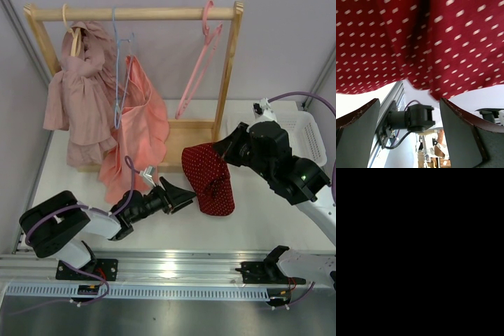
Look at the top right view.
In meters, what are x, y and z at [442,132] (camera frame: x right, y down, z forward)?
(0.222, 0.491, 1.385)

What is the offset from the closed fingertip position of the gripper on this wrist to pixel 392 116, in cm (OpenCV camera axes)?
(-7.8, 9.0, 30.0)

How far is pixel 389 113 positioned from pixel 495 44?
398mm

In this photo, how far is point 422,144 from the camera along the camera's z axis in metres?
1.38

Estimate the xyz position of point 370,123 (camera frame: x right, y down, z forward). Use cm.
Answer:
(-4.3, 3.5, 11.7)

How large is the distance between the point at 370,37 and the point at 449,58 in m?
0.09

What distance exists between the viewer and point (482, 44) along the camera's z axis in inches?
5.20

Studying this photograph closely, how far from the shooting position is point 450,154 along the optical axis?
0.365 feet

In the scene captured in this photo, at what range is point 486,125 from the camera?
3.07 inches

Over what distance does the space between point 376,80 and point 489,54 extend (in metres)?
0.14

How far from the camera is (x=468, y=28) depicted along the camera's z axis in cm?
11.9

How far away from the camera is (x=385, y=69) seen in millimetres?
180

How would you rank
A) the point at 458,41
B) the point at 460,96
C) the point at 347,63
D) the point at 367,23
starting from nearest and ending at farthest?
the point at 458,41
the point at 367,23
the point at 347,63
the point at 460,96

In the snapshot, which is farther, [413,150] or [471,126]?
[413,150]

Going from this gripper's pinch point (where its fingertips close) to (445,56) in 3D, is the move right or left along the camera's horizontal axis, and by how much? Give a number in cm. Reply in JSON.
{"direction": "right", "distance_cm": 3.5}

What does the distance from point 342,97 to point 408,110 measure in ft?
0.80

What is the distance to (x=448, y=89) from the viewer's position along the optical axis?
0.16 metres

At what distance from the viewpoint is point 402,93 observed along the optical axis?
0.74 metres

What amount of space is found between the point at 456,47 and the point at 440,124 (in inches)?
13.98

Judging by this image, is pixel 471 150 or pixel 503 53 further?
pixel 503 53

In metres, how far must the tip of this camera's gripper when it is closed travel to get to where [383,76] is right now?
0.06

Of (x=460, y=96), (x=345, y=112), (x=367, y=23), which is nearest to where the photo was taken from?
(x=367, y=23)

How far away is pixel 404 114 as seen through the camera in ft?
1.47

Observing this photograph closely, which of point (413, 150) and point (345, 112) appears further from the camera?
point (413, 150)

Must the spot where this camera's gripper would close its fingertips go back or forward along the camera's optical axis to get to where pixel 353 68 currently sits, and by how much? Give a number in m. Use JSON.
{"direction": "forward", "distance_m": 0.024}

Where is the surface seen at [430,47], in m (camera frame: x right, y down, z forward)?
(0.010, -0.033, 0.124)

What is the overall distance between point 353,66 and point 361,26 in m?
0.05
